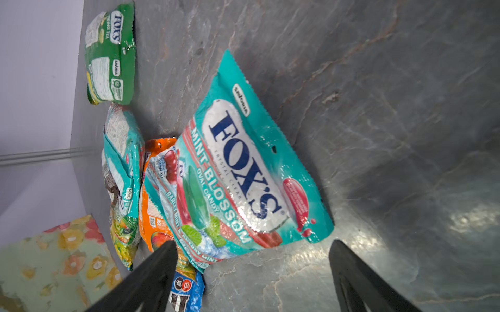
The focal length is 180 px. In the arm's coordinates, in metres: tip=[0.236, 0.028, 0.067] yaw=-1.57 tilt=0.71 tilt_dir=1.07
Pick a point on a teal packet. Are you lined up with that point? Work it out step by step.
Teal packet: at (240, 203)
Spot straight below the gripper: (278, 223)
Offset right in the image ~ -0.026 m
Offset up in the image ~ 0.010 m
Image right, in the arm's axes = (cos(yaw), sin(yaw)) = (cos(-1.57), sin(-1.57)) = (0.001, -1.000)
Image up, in the arm's axes = (-sin(yaw), cos(yaw)) = (1.000, 0.001)
Move = offset right * image right + offset up * image up = -0.026 * (0.001, -1.000) + 0.010 * (1.000, 0.001) = (0.010, 0.026) m
Goal = tip + move = (0.236, 0.028) + (0.010, 0.026) = (0.246, 0.054) m
Distance to move = sqrt(0.010**2 + 0.026**2) = 0.028 m
Lined up (within 0.02 m)? 0.028 >= 0.02, so no
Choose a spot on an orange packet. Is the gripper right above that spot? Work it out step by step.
Orange packet: at (155, 232)
Spot straight below the gripper: (278, 223)
Offset right in the image ~ -0.166 m
Offset up in the image ~ -0.063 m
Image right, in the arm's axes = (cos(yaw), sin(yaw)) = (cos(-1.57), sin(-1.57)) = (0.001, -1.000)
Image up, in the arm's axes = (-sin(yaw), cos(yaw)) = (1.000, 0.001)
Move = offset right * image right + offset up * image up = -0.166 * (0.001, -1.000) + (-0.063) * (1.000, 0.001) = (-0.063, 0.166) m
Goal = tip + move = (0.236, 0.028) + (-0.063, 0.166) = (0.173, 0.194) m
Distance to move = sqrt((-0.063)**2 + 0.166**2) = 0.178 m
Lined up (within 0.02 m)? 0.178 >= 0.02, so no
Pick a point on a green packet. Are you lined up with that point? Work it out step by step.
Green packet: at (110, 43)
Spot straight below the gripper: (278, 223)
Offset right in the image ~ -0.277 m
Offset up in the image ~ 0.170 m
Image right, in the arm's axes = (cos(yaw), sin(yaw)) = (cos(-1.57), sin(-1.57)) = (0.001, -1.000)
Image up, in the arm's axes = (-sin(yaw), cos(yaw)) = (1.000, 0.001)
Move = offset right * image right + offset up * image up = -0.277 * (0.001, -1.000) + 0.170 * (1.000, 0.001) = (0.170, 0.277) m
Goal = tip + move = (0.236, 0.028) + (0.170, 0.277) = (0.406, 0.305) m
Distance to move = sqrt(0.170**2 + 0.277**2) = 0.325 m
Lined up (within 0.02 m)? 0.325 >= 0.02, so no
